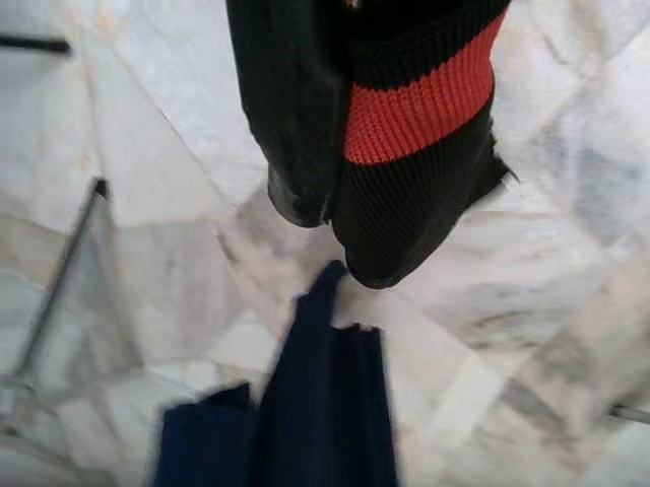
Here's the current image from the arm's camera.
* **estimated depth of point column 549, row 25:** 58.6 cm
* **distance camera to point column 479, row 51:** 6.2 cm
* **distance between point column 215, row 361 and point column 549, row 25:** 82.0 cm
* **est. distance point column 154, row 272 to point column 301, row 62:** 78.6 cm
